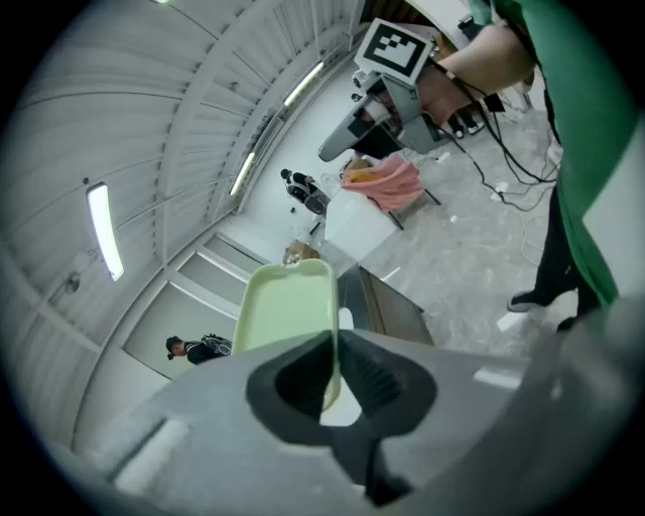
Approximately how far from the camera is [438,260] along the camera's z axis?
1156 millimetres

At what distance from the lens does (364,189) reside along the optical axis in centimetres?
149.4

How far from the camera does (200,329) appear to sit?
2215 millimetres

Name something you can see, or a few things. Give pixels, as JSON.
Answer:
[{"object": "dish", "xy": [286, 310]}]

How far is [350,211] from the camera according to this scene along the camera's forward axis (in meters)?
1.838

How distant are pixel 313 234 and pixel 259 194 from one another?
2.319 metres

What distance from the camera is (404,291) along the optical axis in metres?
1.295

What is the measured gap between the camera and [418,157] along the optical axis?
2.186 meters

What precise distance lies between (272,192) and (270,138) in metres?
1.733

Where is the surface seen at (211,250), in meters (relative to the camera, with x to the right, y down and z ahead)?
(-3.090, -0.137, 3.463)

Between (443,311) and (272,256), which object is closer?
(443,311)

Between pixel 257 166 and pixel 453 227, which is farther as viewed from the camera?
pixel 257 166

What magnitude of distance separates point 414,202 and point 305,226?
405.9 centimetres

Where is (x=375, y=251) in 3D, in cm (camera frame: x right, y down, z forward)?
(63.1, -5.6, 197.3)

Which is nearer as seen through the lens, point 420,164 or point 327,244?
point 420,164

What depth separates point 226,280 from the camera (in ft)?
10.629

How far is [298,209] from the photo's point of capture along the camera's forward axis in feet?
16.397

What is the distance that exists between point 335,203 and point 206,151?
2.493m
